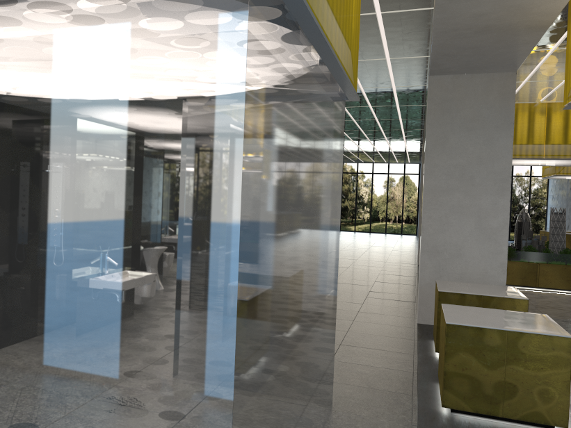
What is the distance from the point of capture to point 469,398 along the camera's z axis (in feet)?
26.2

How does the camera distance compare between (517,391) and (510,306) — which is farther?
(510,306)

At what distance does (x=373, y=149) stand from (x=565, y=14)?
27.8 meters

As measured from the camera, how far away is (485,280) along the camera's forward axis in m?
13.8

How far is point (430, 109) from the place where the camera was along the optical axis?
13921mm

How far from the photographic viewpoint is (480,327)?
26.1ft

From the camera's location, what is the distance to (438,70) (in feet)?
43.9

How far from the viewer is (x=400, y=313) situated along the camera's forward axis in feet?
49.5

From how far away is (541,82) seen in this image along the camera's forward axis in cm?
1762

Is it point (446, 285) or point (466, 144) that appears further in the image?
point (466, 144)

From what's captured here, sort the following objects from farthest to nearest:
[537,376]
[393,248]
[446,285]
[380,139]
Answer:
[393,248] > [380,139] > [446,285] > [537,376]

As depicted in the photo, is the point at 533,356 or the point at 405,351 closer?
the point at 533,356

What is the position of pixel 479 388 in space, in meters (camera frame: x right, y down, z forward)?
(2.22, 2.10, 7.96)

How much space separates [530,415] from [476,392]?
1.88 ft

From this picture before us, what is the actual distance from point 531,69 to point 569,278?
809 centimetres

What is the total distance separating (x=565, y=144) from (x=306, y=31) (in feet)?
59.8

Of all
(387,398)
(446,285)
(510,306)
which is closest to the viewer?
(387,398)

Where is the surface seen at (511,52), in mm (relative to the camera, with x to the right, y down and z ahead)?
(3881, -2893, 11897)

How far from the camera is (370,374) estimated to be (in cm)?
957

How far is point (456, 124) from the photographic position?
1383 centimetres

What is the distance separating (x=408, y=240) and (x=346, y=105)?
24.8 meters

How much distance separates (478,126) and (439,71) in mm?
1386

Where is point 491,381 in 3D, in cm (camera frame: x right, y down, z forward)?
(234, 200, 794)
